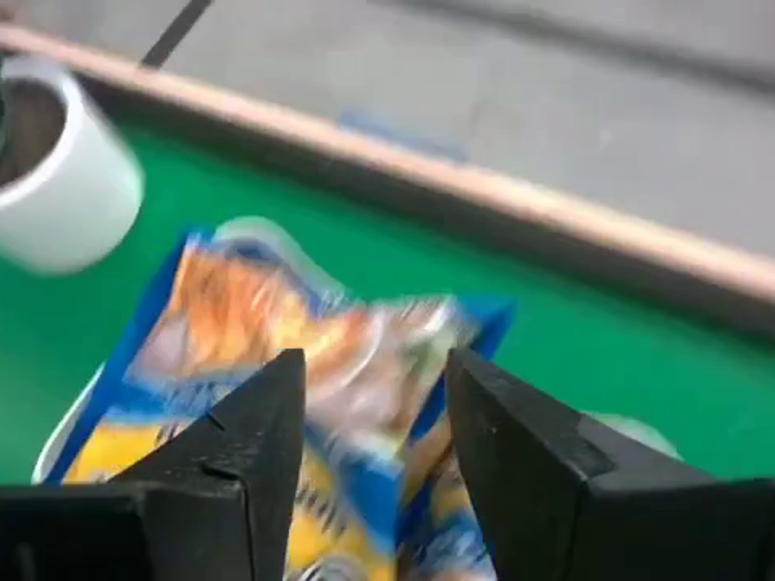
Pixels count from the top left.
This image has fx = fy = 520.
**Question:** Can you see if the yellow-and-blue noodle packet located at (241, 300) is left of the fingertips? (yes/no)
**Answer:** yes

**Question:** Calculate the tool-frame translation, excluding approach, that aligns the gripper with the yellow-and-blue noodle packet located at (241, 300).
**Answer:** left 0.050m / down 0.026m

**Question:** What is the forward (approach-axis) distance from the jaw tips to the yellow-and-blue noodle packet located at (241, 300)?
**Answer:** roughly 0.106m

